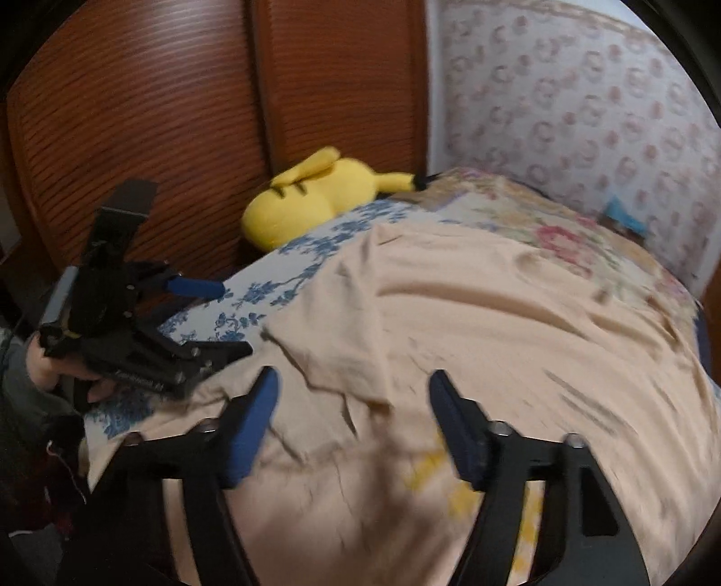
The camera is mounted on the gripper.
farther from viewpoint the spot at pixel x=222, y=452 vs the spot at pixel x=513, y=269 ... The spot at pixel x=513, y=269.
measured depth of the spot at pixel x=532, y=491 ... 4 inches.
the spot at pixel x=262, y=310 / the spot at pixel x=554, y=321 distance ... 10 inches.
